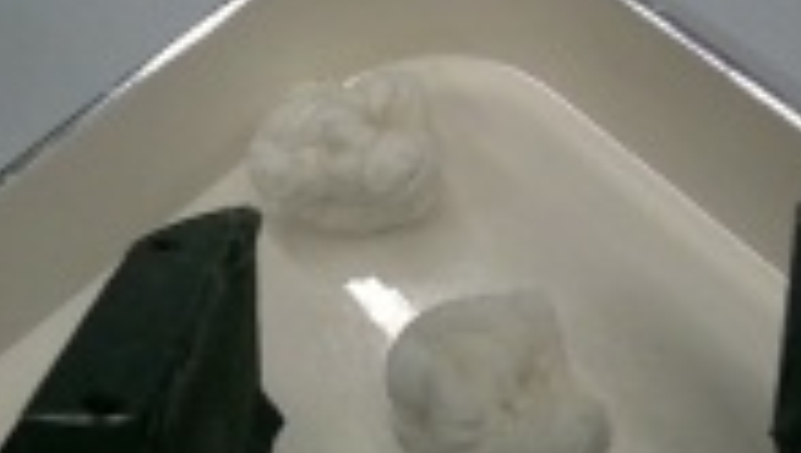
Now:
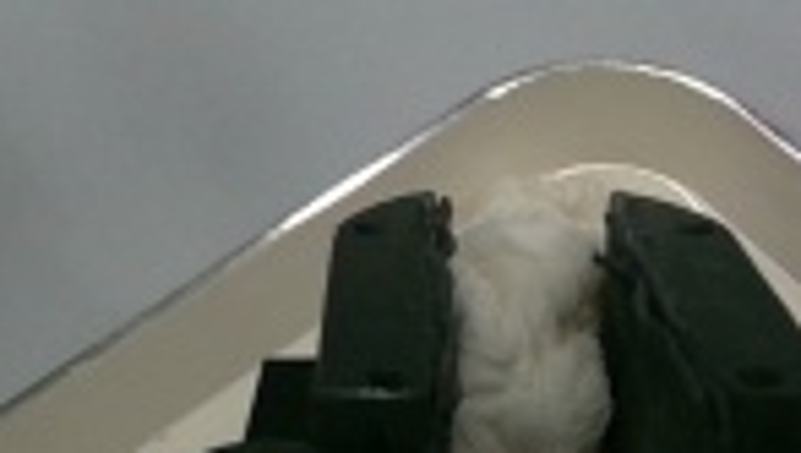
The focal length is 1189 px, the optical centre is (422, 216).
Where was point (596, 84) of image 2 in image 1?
out of view
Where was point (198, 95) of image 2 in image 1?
out of view
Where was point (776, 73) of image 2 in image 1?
out of view
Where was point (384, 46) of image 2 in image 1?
out of view
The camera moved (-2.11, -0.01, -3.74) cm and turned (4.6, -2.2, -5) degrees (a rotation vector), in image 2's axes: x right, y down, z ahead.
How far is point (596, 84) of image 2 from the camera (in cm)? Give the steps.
Match in image 1: out of view, so can't triangulate
Depth by eye: about 18.6 cm
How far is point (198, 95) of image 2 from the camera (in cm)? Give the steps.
Match in image 1: out of view, so can't triangulate
Depth by eye: about 22.3 cm
